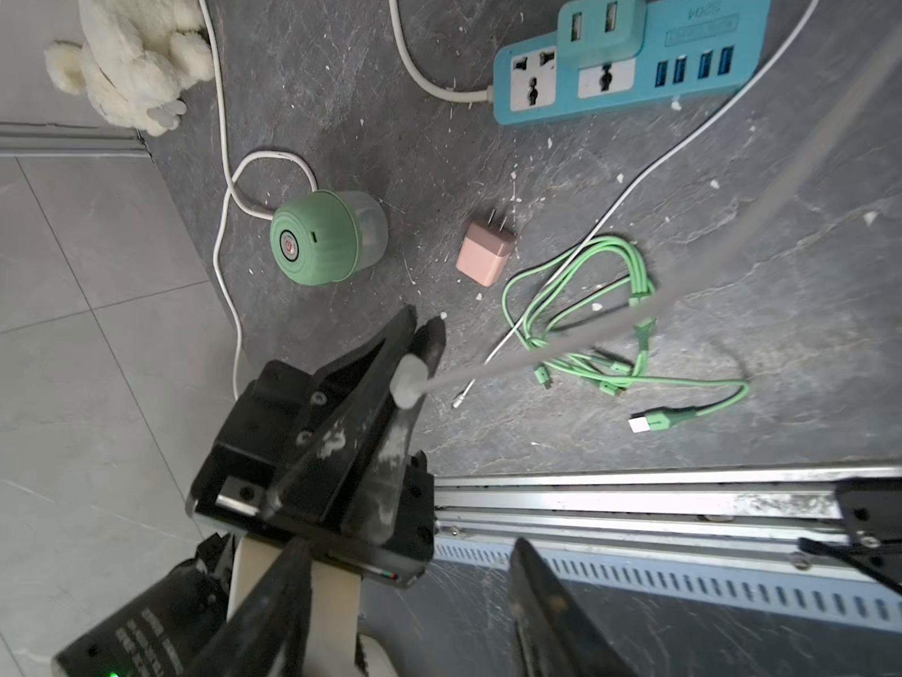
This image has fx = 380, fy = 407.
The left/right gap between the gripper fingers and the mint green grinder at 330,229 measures 83 mm left.
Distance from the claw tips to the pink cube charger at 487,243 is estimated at 289 mm.
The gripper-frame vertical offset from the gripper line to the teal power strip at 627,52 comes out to 128 mm up.
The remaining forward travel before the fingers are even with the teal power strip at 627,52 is 202 mm.
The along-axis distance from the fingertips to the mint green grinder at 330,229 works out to 304 mm.
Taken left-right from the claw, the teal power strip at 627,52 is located 121 mm right.
